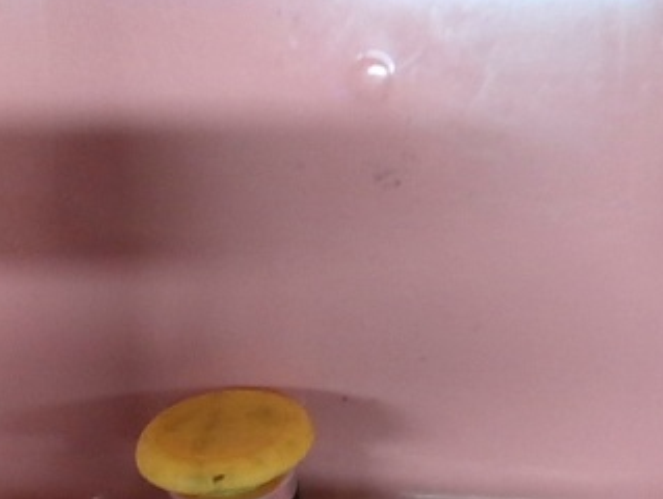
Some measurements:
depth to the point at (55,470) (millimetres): 201
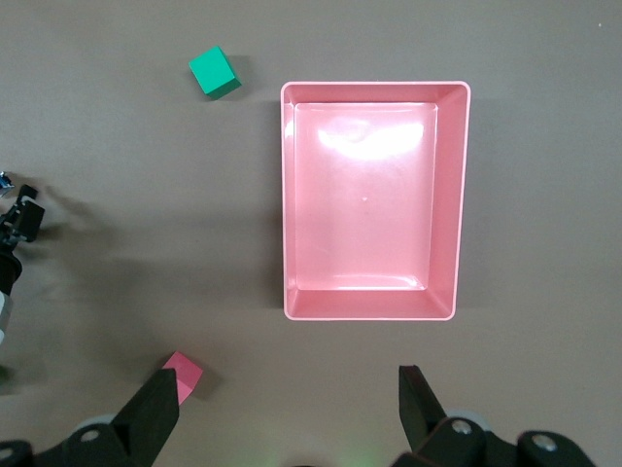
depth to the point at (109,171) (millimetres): 598
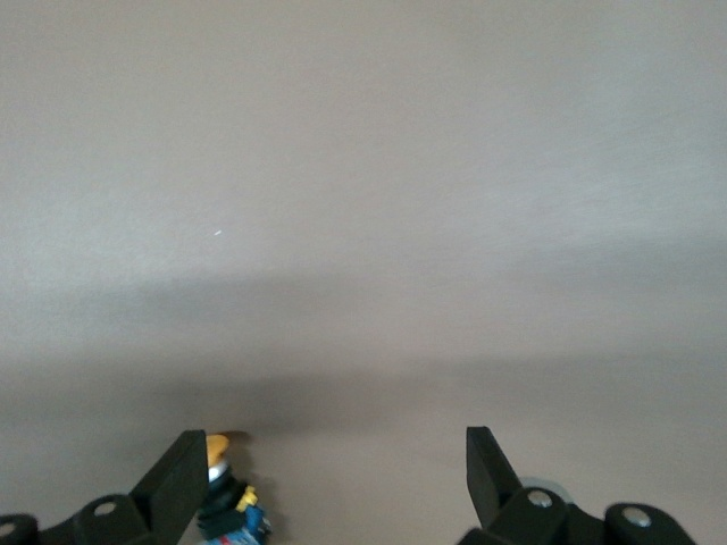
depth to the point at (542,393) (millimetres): 275
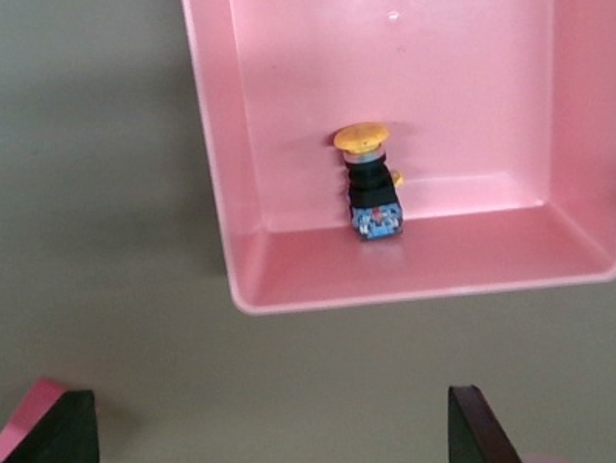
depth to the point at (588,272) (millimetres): 371
